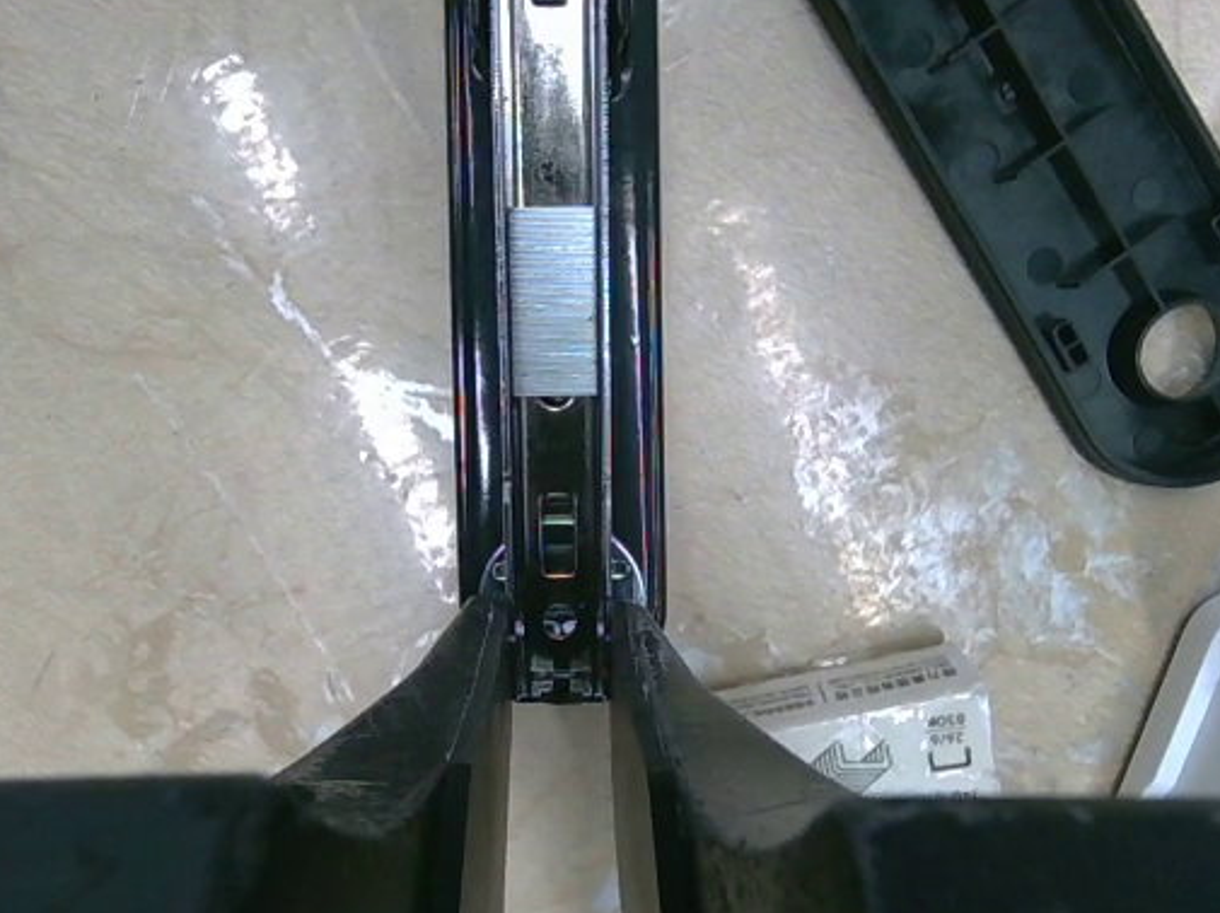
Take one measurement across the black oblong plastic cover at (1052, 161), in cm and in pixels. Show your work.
Actual size ~ 4.0 cm
Edge pixels: (948, 224), (1179, 87)
Size in pixels = sqrt((1179 - 948)**2 + (224 - 87)**2) = 269 px
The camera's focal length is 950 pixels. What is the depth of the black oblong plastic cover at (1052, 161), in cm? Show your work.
Distance from the camera = focal length * actual size / size in pixels = 950 * 4.0 / 269 = 14.1 cm
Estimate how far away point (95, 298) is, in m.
0.16
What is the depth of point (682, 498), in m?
0.17
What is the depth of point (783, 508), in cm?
17.0
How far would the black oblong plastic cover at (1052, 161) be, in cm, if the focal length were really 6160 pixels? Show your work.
Distance from the camera = focal length * actual size / size in pixels = 6160 * 4.0 / 269 = 91.6 cm
